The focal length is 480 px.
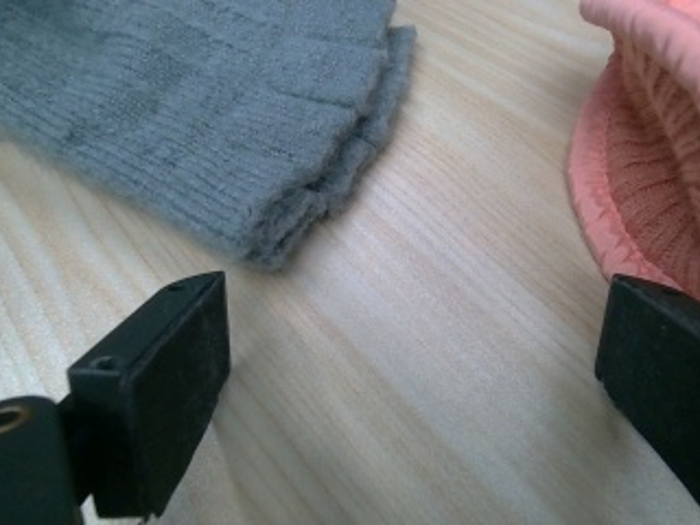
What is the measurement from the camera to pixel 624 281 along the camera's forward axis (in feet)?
0.254

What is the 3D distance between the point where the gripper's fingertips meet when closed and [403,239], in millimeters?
14

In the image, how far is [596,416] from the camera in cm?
9.6

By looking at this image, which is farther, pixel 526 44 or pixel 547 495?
pixel 526 44

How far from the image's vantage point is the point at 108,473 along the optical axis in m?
0.062

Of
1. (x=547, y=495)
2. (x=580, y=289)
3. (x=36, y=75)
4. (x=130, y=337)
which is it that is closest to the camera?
(x=130, y=337)

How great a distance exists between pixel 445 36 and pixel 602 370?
116mm

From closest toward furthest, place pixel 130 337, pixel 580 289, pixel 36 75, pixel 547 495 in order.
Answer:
pixel 130 337, pixel 547 495, pixel 580 289, pixel 36 75

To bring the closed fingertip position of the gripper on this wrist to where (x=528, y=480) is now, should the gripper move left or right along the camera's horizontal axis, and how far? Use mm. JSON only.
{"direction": "right", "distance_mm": 22}

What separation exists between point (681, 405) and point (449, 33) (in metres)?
0.133

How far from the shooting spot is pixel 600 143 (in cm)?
12.1

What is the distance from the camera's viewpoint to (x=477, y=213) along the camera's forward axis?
0.121 metres

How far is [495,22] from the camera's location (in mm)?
158

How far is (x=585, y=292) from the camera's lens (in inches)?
4.29

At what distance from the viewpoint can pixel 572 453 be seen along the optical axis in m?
0.093

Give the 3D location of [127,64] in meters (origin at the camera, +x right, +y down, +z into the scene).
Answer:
(-0.061, -0.055, 0.133)

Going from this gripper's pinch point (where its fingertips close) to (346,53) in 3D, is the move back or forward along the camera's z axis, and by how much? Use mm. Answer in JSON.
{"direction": "forward", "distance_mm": 20}

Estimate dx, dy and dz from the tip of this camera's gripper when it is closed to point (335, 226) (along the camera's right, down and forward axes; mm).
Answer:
(-16, -16, 9)

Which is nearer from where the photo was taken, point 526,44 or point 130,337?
point 130,337

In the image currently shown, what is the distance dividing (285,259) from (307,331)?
0.77 inches

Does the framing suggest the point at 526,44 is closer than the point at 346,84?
No

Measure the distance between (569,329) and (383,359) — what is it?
0.042m

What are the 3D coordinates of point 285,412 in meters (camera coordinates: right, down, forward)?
(-0.013, 0.031, 0.099)

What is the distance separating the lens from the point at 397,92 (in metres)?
0.136

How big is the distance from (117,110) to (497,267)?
10.8cm

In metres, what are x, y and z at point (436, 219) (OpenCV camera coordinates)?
(0.022, -0.011, 0.121)

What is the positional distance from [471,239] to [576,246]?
26 mm
